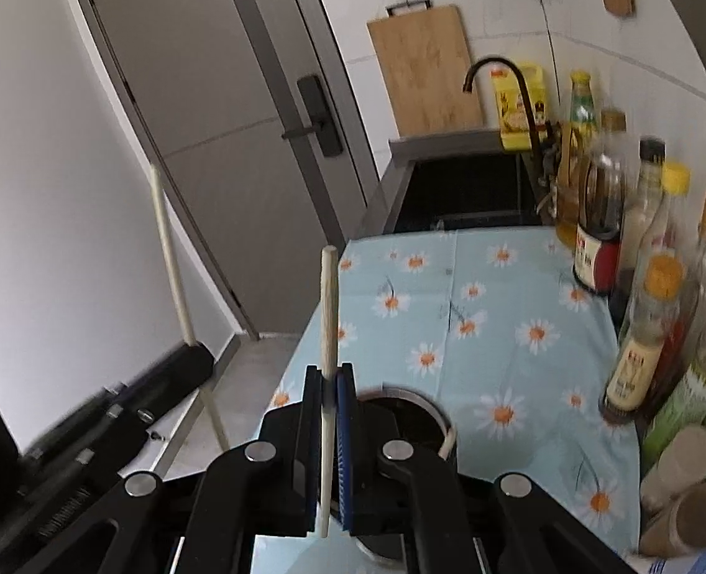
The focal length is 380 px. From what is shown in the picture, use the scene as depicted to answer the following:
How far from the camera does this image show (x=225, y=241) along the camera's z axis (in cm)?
161.2

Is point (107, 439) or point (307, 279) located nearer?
point (107, 439)

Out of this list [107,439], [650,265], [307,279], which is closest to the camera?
[107,439]

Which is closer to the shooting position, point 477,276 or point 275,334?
point 477,276

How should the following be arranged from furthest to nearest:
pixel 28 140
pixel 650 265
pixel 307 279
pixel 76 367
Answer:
pixel 307 279 > pixel 76 367 > pixel 28 140 > pixel 650 265

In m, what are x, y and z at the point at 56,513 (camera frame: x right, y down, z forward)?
(-0.092, 0.073, 0.077)

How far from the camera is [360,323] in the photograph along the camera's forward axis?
0.587 meters

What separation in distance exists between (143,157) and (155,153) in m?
0.063

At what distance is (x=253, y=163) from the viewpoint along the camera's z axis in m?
1.316

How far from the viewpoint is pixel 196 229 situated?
1608 mm

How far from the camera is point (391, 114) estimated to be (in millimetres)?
1060

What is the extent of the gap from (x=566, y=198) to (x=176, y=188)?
147.0cm

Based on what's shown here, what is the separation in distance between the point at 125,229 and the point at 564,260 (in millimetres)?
1524

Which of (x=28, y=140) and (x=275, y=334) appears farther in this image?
(x=275, y=334)

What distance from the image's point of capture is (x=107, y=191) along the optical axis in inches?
49.94

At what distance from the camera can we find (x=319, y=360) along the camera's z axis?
548 mm

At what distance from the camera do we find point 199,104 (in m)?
1.195

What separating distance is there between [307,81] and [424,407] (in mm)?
1080

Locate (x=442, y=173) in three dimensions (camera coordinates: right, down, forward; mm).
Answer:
(259, -320, 1036)

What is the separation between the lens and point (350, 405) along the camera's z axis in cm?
9.7

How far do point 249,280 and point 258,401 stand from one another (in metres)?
0.568

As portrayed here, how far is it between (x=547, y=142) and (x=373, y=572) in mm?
959

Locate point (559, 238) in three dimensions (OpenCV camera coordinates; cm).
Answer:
(36.7, -8.4, 60.3)
